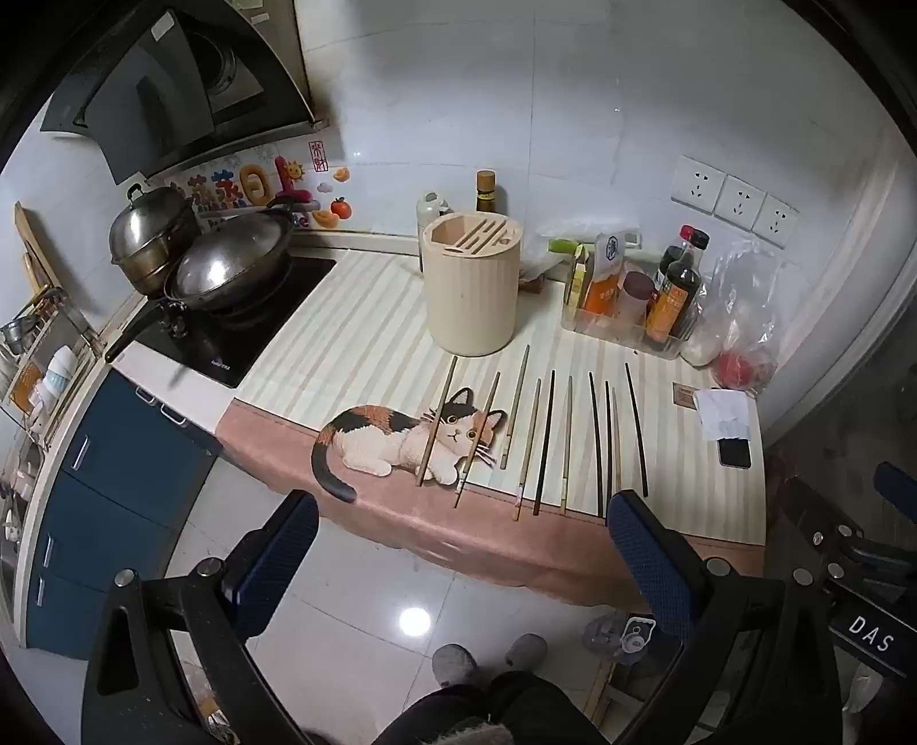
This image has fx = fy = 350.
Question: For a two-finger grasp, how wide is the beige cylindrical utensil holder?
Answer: approximately 136 mm

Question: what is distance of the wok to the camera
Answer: approximately 559 mm

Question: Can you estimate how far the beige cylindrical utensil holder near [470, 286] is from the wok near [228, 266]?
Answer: approximately 501 mm

